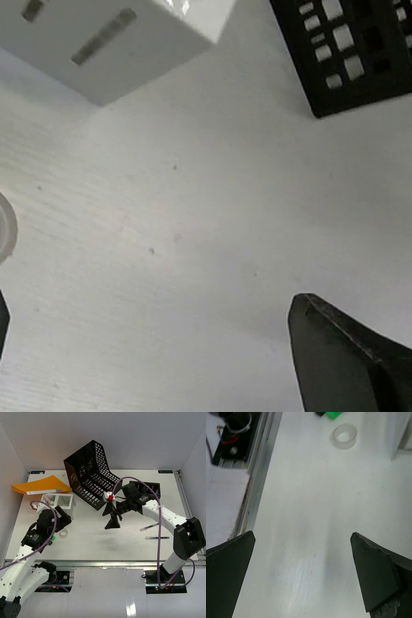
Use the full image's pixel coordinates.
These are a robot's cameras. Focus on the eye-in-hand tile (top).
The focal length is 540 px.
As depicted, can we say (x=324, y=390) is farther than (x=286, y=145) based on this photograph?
No

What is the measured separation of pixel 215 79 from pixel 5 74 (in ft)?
0.452

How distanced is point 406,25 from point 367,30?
0.388ft

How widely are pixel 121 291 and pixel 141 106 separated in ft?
0.380

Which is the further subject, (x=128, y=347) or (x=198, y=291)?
(x=198, y=291)

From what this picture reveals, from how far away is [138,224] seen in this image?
335 millimetres

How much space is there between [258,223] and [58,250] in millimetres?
144

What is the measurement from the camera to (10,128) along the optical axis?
0.976 ft

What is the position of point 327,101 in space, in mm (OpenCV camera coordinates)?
(86, -74, 395)

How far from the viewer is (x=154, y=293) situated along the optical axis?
13.30 inches

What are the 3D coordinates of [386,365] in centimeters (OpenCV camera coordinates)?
(3.1, 2.7, 9.2)

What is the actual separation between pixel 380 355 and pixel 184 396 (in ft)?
0.887

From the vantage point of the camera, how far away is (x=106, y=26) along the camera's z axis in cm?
23.1

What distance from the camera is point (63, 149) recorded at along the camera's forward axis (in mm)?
313

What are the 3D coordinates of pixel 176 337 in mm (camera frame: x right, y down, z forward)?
(-19, 86, 344)

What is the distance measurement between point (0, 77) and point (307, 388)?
0.807 ft

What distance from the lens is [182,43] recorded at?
0.726 ft

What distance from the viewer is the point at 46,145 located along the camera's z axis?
308 millimetres

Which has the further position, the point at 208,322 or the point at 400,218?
the point at 400,218

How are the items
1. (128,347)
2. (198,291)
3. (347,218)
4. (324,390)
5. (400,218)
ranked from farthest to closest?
1. (400,218)
2. (347,218)
3. (198,291)
4. (128,347)
5. (324,390)

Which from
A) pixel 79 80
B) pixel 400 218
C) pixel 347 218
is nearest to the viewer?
pixel 79 80

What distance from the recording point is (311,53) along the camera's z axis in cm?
38.8

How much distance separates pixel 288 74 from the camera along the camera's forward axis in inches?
15.79
